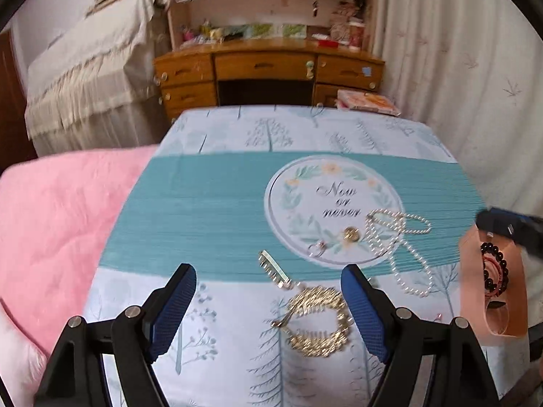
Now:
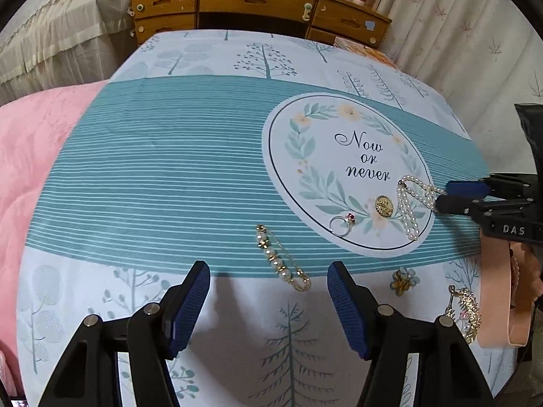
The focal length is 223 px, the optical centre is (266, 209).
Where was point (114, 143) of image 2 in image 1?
[165, 203]
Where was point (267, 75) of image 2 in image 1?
[269, 148]
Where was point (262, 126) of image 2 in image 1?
[265, 189]
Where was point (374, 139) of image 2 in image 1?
[350, 186]
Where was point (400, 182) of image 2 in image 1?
[368, 215]
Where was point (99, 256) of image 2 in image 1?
[158, 272]
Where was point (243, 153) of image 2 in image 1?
[250, 208]
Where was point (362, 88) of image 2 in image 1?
[345, 144]
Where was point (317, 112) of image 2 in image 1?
[305, 173]
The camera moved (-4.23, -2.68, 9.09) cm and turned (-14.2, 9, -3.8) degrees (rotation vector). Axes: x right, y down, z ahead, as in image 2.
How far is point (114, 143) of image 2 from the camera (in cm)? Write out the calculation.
In image 1: (165, 203)
Lens distortion: too large to triangulate
Depth by eye ≈ 17.1 cm
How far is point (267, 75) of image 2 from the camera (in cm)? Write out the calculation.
In image 1: (269, 148)
Lens distortion: too large to triangulate
Depth by eye ≈ 24.6 cm
